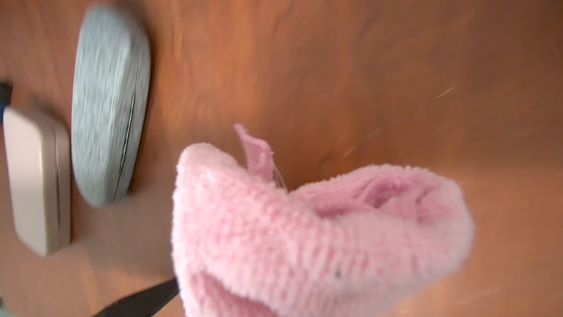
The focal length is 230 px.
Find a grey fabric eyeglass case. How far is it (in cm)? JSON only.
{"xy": [111, 73], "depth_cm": 17.1}
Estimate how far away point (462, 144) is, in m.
0.126
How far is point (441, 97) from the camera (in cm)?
12.5
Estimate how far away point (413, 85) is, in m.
0.128
